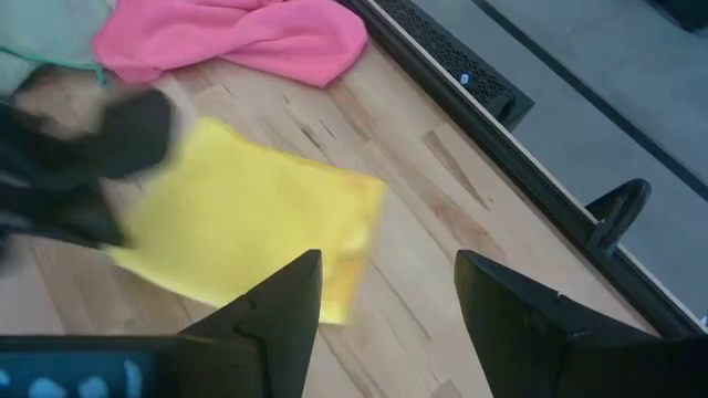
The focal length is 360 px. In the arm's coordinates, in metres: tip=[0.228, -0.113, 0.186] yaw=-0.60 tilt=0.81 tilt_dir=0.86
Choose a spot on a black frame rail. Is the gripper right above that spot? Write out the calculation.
Black frame rail: pixel (659, 310)
Where the gripper would land: (339, 331)
Error right in the picture ~ 0.283 m
Error up in the picture ~ 0.020 m
Picture right, in the arm's axes = (cos(yaw), sin(yaw)) = (cos(-0.60), sin(-0.60)) = (0.825, -0.565)
Picture up, in the arm's axes = (-sin(yaw), cos(yaw)) = (0.565, 0.825)
Move = error right * picture right + error up * picture up = 0.283 * (0.825, -0.565) + 0.020 * (0.565, 0.825) = (0.245, -0.143) m
New position = tip + move = (0.228, -0.113) + (0.245, -0.143) = (0.473, -0.256) m
Distance to move = sqrt(0.245**2 + (-0.143)**2) = 0.284 m
Lined up (within 0.02 m)? 0.284 >= 0.02, so no
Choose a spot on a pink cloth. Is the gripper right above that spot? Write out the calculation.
Pink cloth: pixel (295, 39)
Where the gripper would land: (339, 331)
Error right in the picture ~ -0.058 m
Error up in the picture ~ 0.307 m
Picture right, in the arm's axes = (cos(yaw), sin(yaw)) = (cos(-0.60), sin(-0.60)) = (0.825, -0.565)
Picture up, in the arm's axes = (-sin(yaw), cos(yaw)) = (0.565, 0.825)
Move = error right * picture right + error up * picture up = -0.058 * (0.825, -0.565) + 0.307 * (0.565, 0.825) = (0.126, 0.286) m
New position = tip + move = (0.228, -0.113) + (0.126, 0.286) = (0.354, 0.173) m
Distance to move = sqrt(0.126**2 + 0.286**2) = 0.313 m
Lined up (within 0.02 m)? 0.313 >= 0.02, so no
